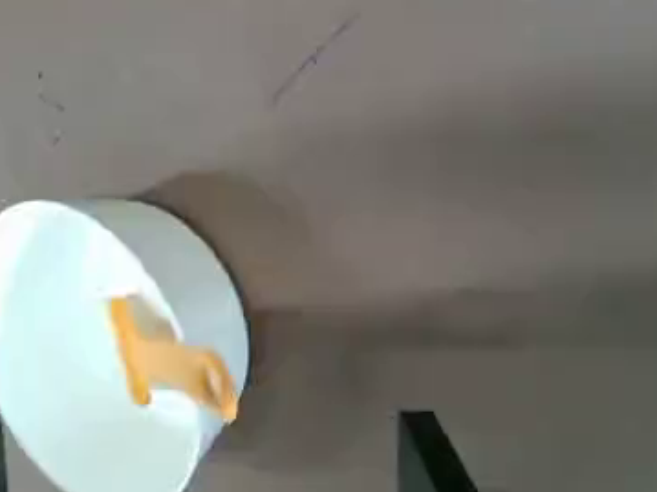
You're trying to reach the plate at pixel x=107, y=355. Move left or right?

Left

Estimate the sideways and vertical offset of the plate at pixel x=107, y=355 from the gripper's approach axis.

51 millimetres left, 40 millimetres down

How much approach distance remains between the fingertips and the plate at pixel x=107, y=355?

141 millimetres

